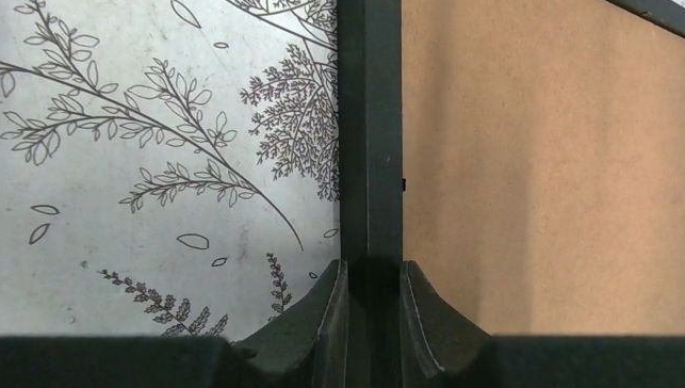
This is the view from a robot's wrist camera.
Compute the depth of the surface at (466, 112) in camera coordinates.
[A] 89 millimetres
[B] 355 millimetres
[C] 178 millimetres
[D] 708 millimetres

[C]

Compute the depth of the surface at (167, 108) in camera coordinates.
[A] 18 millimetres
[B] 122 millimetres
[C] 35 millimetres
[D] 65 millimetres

[B]

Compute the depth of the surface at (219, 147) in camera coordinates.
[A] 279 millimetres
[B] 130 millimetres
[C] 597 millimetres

[B]

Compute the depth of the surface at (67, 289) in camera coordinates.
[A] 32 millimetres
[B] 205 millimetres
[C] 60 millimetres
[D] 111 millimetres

[D]

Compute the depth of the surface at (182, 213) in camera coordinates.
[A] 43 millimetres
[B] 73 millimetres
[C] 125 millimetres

[C]

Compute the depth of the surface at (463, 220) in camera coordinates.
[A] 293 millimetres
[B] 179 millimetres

[B]

